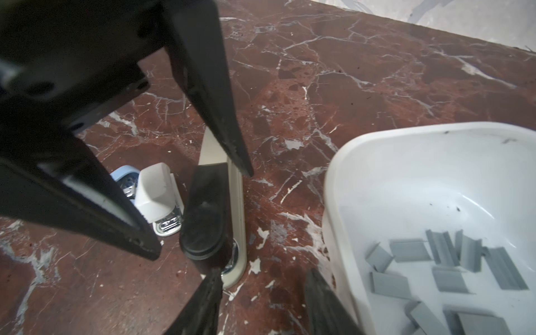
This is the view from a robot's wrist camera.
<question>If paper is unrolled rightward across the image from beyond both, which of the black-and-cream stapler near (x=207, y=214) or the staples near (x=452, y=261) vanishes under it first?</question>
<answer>The black-and-cream stapler</answer>
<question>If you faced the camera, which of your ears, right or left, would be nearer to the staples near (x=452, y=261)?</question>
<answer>Left</answer>
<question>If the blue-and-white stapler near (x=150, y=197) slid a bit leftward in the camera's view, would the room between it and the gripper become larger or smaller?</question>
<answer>Larger</answer>
